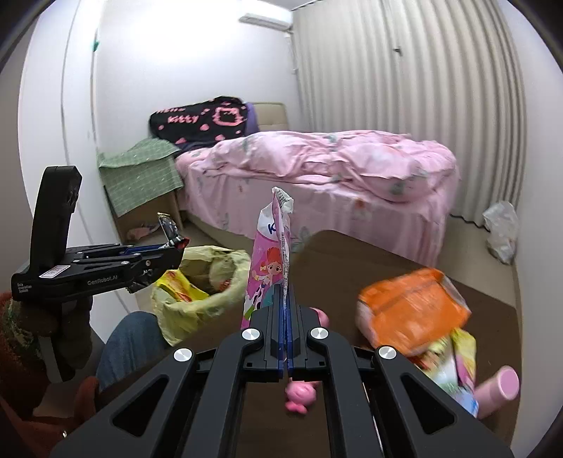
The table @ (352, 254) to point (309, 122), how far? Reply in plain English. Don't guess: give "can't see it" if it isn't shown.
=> Close to 2.703 metres.
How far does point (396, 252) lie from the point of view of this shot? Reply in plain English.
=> About 0.518 metres from the camera.
